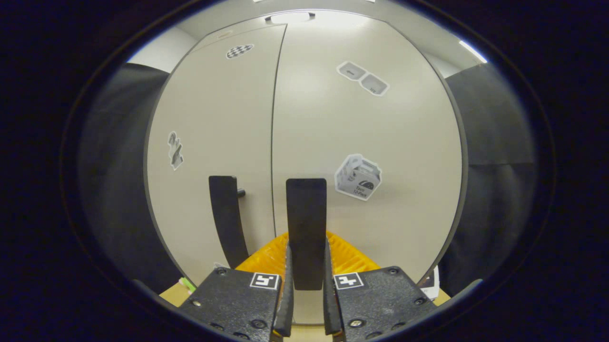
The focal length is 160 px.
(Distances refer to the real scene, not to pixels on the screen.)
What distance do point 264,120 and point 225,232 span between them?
0.152 m

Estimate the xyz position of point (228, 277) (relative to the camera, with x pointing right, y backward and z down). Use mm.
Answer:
(-40, -65, 57)

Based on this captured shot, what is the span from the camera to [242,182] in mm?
174

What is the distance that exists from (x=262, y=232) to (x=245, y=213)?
35 mm

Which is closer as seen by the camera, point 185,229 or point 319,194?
point 319,194

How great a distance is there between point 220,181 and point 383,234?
7.96 inches

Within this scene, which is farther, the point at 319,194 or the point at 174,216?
the point at 174,216

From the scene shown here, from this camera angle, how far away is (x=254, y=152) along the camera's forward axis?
16.7cm

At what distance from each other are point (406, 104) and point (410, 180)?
0.355ft

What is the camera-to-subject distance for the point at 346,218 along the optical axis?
6.59 inches

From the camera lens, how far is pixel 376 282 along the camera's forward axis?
58 mm

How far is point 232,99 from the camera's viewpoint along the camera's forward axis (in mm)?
157

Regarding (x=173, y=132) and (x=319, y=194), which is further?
(x=173, y=132)

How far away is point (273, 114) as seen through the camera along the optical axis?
156 millimetres

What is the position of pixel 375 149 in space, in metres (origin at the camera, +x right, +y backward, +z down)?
(0.080, -0.151, -0.044)

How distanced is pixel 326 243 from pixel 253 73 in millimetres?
239

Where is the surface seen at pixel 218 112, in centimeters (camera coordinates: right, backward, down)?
(-10.7, -16.2, -10.8)

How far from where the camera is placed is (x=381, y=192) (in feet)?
0.519

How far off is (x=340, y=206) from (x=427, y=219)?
0.444 ft

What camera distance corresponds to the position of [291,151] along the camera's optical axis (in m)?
0.161

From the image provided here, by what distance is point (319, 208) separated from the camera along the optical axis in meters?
0.126
